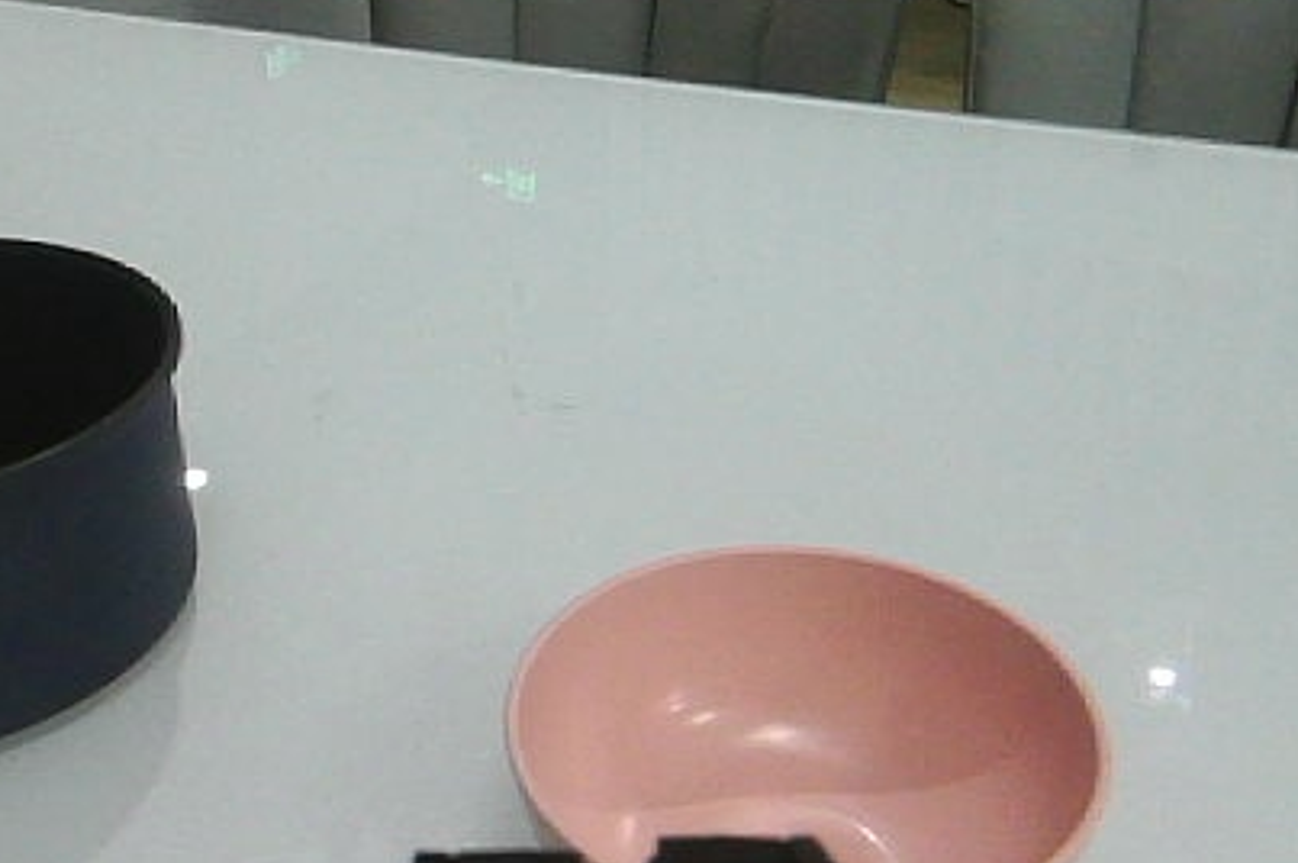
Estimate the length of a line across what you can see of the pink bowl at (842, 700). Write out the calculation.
Real size ~ 13.0 cm
Opposite edges: (511, 709), (1101, 797)
Size in pixels = sqrt((1101 - 511)**2 + (797 - 709)**2) = 597 px
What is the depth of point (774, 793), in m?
0.403
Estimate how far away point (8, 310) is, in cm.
51.8
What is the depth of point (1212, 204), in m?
0.750
